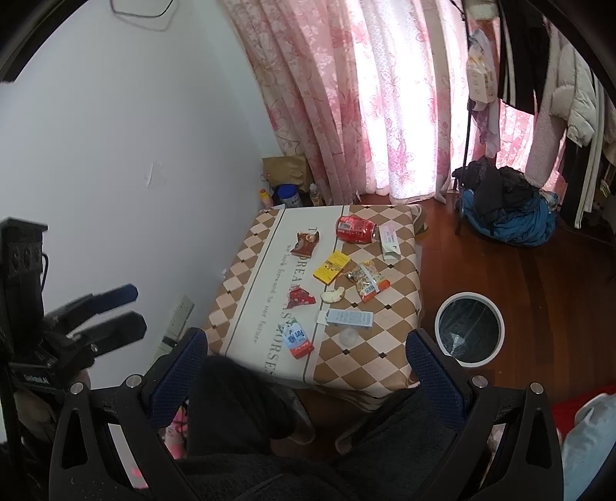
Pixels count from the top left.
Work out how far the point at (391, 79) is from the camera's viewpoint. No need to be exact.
76 cm or so.
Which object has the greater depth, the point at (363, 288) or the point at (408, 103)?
the point at (408, 103)
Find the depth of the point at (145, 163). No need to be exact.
I'd estimate 70 cm.
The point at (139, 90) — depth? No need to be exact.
57 cm or so.
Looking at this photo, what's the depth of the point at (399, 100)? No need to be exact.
83 cm, roughly.
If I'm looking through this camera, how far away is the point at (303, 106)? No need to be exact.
Estimated at 94 cm.
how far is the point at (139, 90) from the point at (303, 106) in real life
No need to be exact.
Approximately 74 cm.
